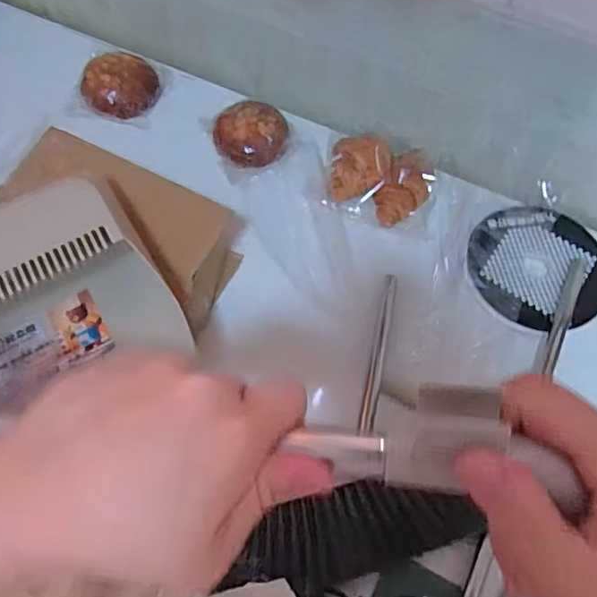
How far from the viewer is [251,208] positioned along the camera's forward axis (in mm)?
745

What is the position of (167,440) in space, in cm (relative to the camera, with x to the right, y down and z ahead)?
(-4.3, 4.7, 18.6)

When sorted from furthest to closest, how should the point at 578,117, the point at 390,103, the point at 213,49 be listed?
the point at 213,49, the point at 390,103, the point at 578,117

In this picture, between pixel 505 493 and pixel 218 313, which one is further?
pixel 218 313

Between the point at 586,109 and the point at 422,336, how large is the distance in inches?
12.10

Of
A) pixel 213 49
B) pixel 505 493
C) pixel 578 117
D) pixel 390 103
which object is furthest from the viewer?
pixel 213 49

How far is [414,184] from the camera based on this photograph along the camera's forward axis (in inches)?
28.97

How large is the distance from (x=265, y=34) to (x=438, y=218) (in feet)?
1.104

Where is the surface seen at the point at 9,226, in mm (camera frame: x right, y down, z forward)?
(-269, -67, 522)

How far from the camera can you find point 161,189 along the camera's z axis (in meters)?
0.644

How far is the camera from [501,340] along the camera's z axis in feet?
2.142

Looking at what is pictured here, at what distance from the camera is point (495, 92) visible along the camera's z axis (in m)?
0.656

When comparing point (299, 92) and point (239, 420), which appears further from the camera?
point (299, 92)

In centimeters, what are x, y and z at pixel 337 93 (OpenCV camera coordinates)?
(5.4, -28.3, 76.8)

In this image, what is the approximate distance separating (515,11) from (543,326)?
0.350m

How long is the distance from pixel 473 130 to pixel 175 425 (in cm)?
64.0

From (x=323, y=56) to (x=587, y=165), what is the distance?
0.359 metres

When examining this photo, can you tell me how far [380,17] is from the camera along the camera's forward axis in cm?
66.1

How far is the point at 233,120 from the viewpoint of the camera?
2.448 feet

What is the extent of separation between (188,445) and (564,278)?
0.632m

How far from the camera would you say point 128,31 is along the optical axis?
87.4 cm

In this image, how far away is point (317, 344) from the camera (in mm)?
659

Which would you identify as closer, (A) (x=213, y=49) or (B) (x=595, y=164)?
(B) (x=595, y=164)
